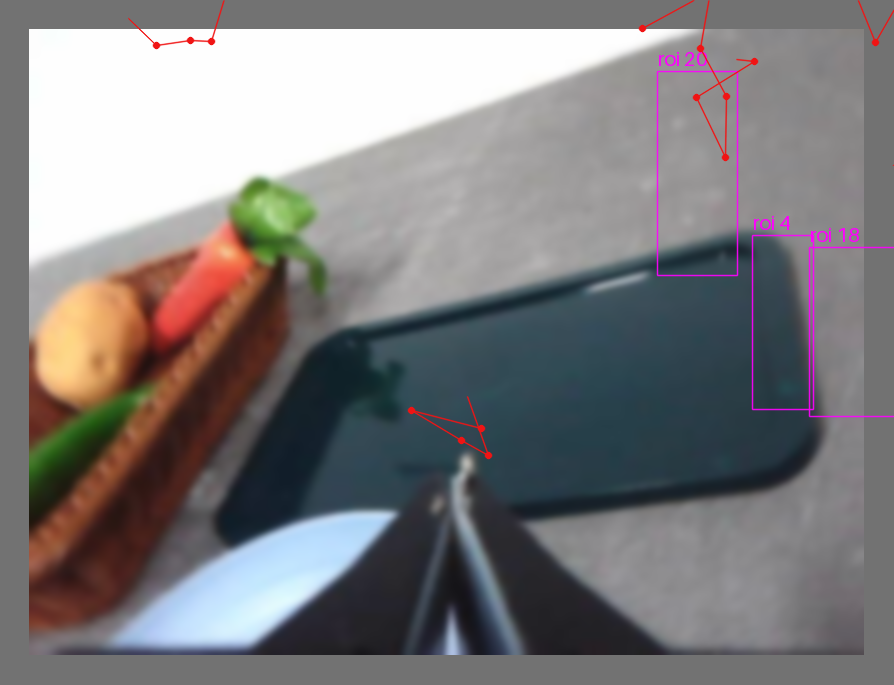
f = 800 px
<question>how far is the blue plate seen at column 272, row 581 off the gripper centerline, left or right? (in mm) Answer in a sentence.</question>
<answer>The left-right offset of the blue plate seen at column 272, row 581 with respect to the end effector is 73 millimetres left.</answer>
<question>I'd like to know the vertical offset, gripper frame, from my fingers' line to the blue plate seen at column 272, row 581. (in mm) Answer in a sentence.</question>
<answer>The gripper's vertical error to the blue plate seen at column 272, row 581, expressed in its own frame, is 136 millimetres down.</answer>
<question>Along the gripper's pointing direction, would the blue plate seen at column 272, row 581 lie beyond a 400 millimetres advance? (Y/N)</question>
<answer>N</answer>
